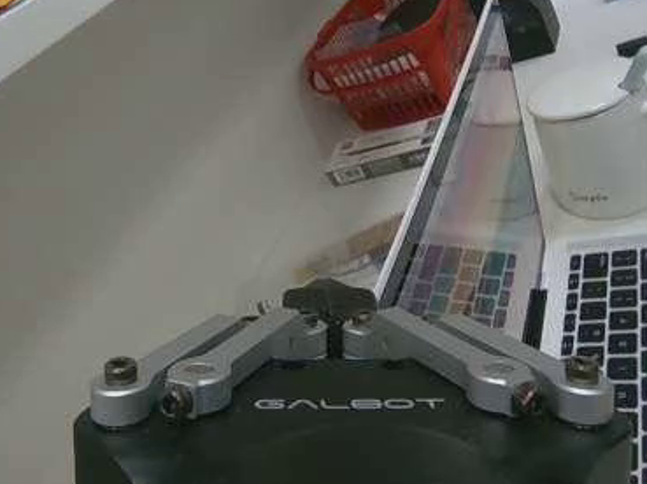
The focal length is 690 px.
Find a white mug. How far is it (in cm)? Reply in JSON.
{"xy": [611, 156], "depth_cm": 49.1}
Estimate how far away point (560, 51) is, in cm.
79.1
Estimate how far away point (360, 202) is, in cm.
71.8
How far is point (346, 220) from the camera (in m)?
0.70
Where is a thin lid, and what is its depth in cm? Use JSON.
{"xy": [583, 92], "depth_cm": 50.7}
